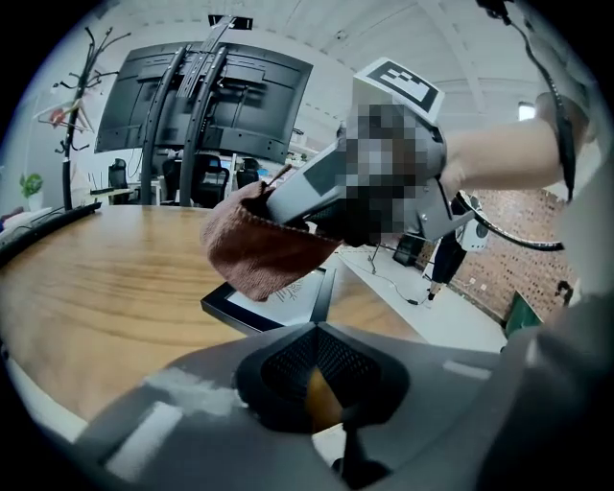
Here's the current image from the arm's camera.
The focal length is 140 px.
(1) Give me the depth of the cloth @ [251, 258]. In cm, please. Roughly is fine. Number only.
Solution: 10
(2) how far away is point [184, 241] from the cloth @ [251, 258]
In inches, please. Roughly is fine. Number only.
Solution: 9
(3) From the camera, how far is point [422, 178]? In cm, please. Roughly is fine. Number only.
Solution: 9
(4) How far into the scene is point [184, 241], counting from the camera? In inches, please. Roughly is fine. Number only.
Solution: 9
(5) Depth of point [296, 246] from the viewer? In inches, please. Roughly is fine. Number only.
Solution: 4
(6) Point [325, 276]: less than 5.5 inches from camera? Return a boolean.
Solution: False
